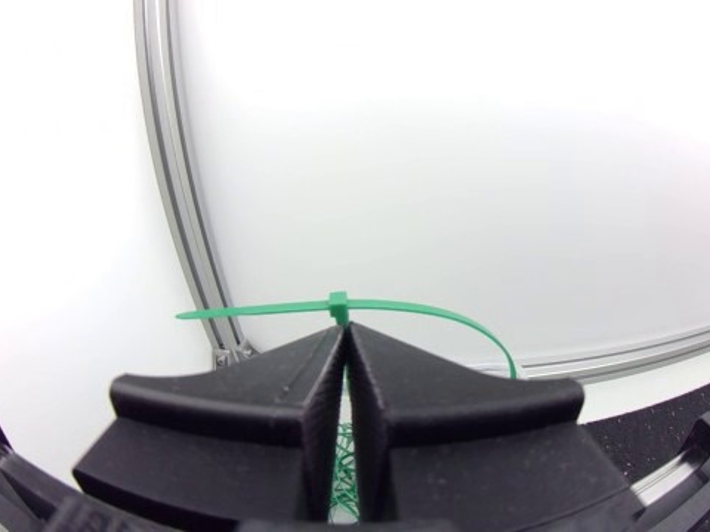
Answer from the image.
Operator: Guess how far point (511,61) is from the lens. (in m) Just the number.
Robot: 0.283
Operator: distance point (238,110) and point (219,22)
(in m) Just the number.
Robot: 0.118
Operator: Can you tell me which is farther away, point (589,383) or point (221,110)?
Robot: point (589,383)
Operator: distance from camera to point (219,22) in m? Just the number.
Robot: 0.298
